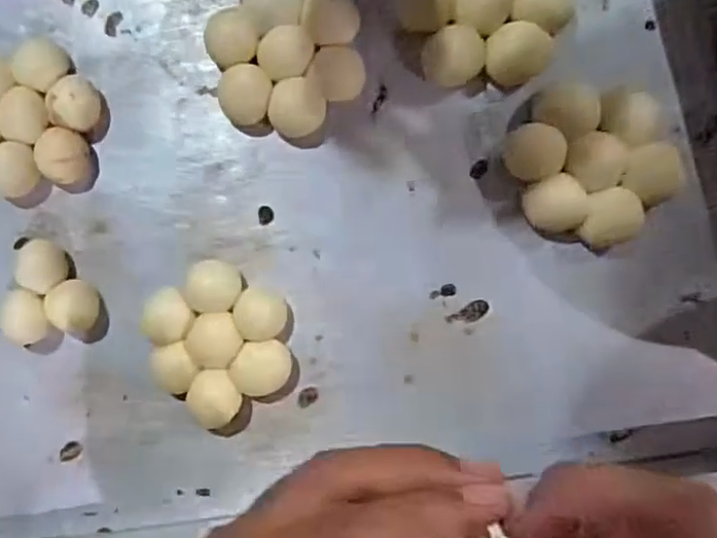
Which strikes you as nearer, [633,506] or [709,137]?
[633,506]

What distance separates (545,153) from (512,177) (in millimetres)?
26

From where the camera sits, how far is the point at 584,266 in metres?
0.461

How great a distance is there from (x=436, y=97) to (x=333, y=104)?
0.074 metres

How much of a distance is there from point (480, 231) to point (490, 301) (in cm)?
4.9

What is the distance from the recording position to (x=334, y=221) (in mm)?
468

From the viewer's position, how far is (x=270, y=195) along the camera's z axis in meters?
0.465

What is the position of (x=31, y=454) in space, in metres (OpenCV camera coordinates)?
(-0.246, 0.140, 0.474)

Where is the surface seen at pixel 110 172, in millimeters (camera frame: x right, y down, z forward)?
(-188, -73, 466)

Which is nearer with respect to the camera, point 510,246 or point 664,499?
point 664,499

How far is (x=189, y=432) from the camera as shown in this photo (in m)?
0.476

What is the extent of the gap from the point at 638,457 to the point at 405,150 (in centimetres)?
26.5

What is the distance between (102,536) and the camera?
1.581 ft

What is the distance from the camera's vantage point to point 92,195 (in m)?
0.466

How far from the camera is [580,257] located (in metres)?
0.459

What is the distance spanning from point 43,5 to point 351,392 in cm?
37.1

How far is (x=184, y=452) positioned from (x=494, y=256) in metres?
0.263

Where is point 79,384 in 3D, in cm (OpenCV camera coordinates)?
(-21.1, 8.7, 47.6)

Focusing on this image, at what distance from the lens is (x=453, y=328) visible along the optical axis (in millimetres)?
474

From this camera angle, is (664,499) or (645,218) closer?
(664,499)

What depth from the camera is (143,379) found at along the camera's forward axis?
46.8 cm
